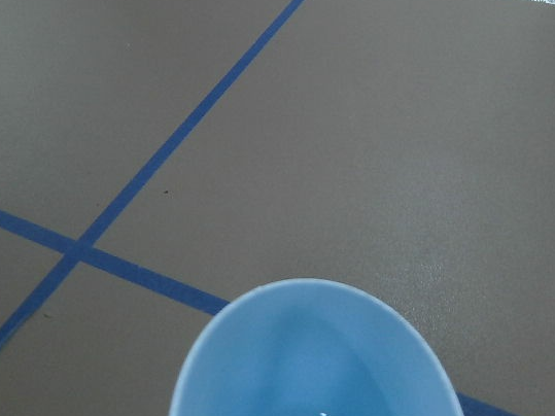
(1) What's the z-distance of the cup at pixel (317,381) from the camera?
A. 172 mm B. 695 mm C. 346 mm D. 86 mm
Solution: A
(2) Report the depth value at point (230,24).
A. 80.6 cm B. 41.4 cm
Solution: B
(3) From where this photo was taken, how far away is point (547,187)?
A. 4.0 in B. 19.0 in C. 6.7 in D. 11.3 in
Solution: D
